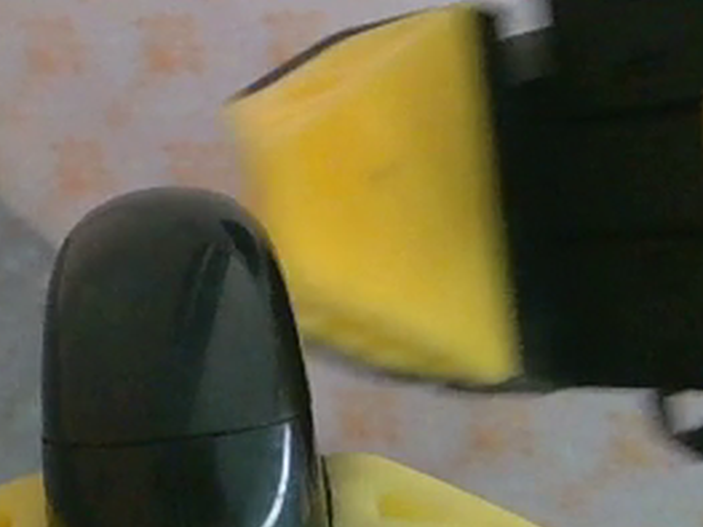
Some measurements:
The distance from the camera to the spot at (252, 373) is 3 inches.
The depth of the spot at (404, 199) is 6 inches.
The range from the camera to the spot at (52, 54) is 30 inches.
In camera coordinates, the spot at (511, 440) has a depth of 31 inches.
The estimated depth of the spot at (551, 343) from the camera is 7 inches.
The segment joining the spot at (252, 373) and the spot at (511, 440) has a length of 29 inches.
